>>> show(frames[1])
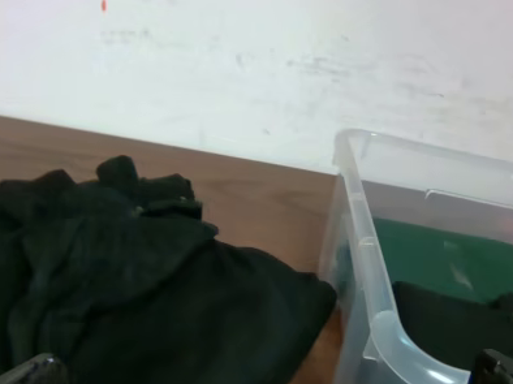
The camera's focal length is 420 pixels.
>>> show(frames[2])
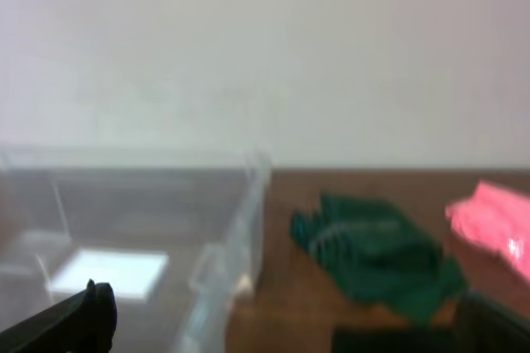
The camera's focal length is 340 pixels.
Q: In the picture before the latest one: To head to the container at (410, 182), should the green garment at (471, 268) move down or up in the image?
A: Up
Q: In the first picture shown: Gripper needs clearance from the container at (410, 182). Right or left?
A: Left
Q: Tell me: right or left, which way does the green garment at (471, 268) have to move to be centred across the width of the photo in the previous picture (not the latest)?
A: Left
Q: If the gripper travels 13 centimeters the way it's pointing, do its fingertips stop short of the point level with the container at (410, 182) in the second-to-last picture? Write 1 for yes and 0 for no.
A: 1
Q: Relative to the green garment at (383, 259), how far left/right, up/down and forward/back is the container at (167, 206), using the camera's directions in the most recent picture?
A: 24.9 centimeters to the left / 5.4 centimeters up / 5.6 centimeters forward
